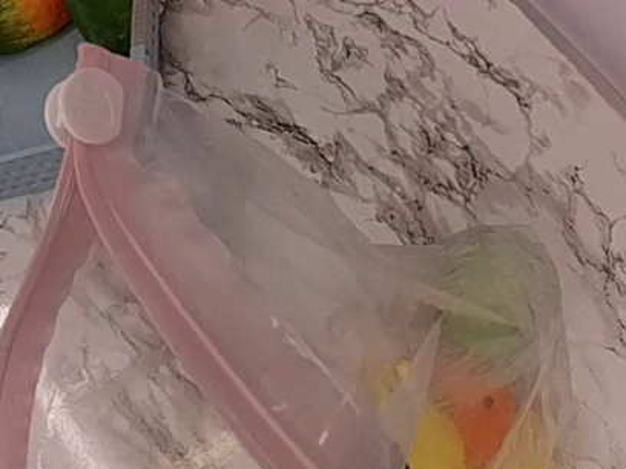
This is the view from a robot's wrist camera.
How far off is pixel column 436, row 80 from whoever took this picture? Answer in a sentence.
The distance from the camera to pixel column 436, row 80 is 40.2cm.
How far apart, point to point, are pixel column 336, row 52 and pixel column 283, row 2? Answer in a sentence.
Measured in 3D, the distance from pixel column 336, row 52 to pixel column 283, row 2 is 7.2cm.
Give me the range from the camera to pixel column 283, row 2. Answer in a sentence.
From the viewpoint of this photo, pixel column 283, row 2 is 42.9cm away.
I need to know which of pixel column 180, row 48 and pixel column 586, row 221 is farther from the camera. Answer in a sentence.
Ranking pixel column 180, row 48 and pixel column 586, row 221 by depth, the farther comes out as pixel column 180, row 48.
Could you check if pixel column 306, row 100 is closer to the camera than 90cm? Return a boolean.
true
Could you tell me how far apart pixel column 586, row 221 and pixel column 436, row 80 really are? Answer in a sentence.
The estimated distance from pixel column 436, row 80 to pixel column 586, row 221 is 16.3cm.
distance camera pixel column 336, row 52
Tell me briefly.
Pixel column 336, row 52 appears at a camera distance of 41.3cm.
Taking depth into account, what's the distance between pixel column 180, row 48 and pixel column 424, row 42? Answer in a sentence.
The vector from pixel column 180, row 48 to pixel column 424, row 42 has a length of 20.7cm.
